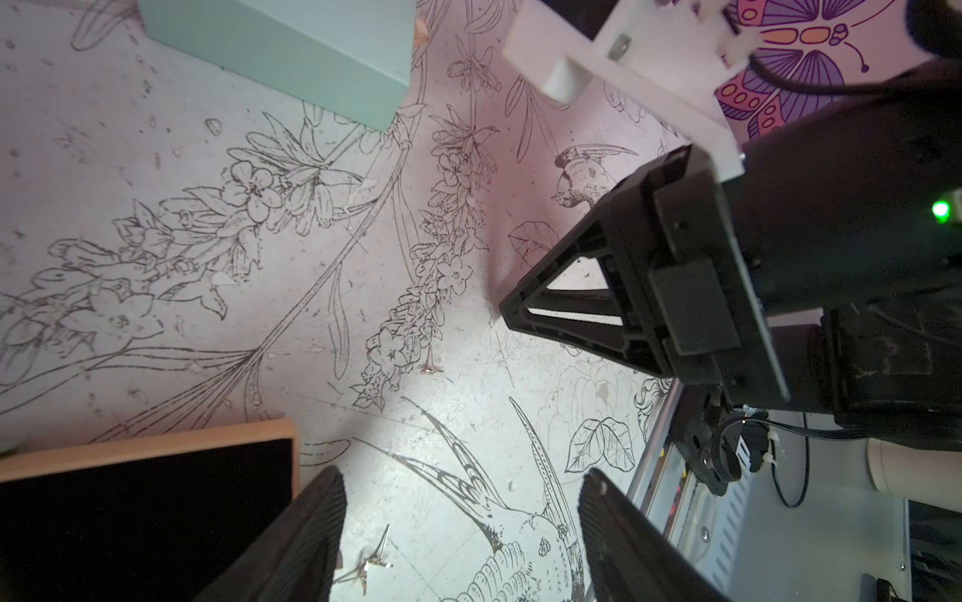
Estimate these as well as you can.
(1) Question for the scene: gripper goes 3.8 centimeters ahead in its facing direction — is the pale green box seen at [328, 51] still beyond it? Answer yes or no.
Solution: Yes.
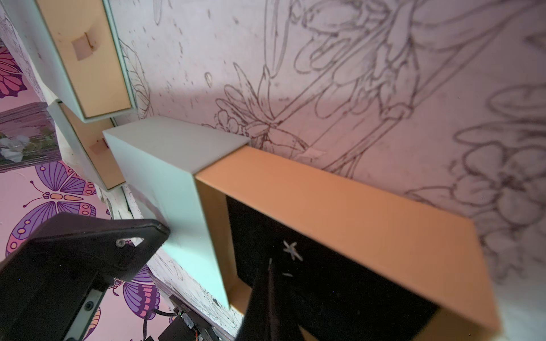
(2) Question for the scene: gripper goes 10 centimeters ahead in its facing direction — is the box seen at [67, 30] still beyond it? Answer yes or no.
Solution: No.
